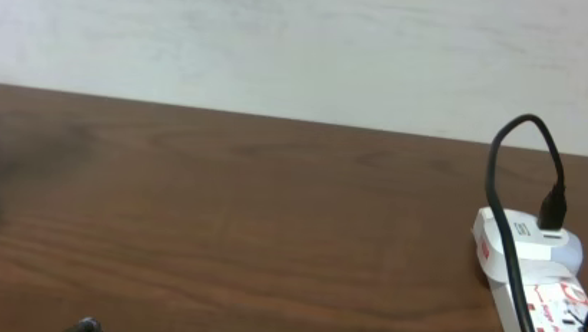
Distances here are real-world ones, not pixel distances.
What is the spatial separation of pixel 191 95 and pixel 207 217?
0.870ft

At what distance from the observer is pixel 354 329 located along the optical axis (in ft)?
0.999

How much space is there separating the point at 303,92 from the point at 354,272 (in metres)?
0.311

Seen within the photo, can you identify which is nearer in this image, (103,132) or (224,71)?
(103,132)

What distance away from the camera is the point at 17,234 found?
390mm

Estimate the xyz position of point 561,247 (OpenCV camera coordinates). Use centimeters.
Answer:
(19.5, 5.9, 32.0)

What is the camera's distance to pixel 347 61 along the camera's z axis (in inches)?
22.83

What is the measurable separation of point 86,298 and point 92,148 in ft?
0.781

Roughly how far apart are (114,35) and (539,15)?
516mm

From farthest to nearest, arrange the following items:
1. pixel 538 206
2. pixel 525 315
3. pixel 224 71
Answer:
pixel 224 71 > pixel 538 206 > pixel 525 315

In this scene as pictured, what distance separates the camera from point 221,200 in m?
0.440

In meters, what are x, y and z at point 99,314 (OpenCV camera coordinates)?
(-0.129, 0.099, 0.316)

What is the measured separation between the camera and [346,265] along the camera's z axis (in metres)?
0.362

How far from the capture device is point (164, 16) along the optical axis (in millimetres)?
591

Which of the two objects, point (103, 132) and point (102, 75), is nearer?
point (103, 132)

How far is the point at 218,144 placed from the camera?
1.781ft

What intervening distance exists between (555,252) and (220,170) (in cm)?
32.0

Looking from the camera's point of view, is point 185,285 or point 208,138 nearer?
point 185,285

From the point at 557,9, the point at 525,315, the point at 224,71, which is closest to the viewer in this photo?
the point at 525,315

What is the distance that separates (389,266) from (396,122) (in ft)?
0.944

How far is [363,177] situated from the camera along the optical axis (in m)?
0.483

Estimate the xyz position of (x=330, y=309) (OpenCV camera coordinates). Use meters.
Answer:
(0.026, 0.101, 0.320)

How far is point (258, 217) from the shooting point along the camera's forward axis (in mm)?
417
